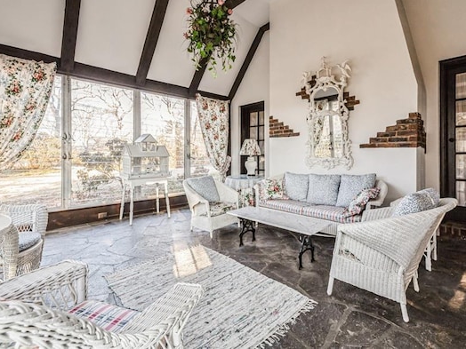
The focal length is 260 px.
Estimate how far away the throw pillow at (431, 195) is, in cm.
205.7
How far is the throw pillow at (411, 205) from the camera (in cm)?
189.4
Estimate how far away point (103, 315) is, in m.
1.186
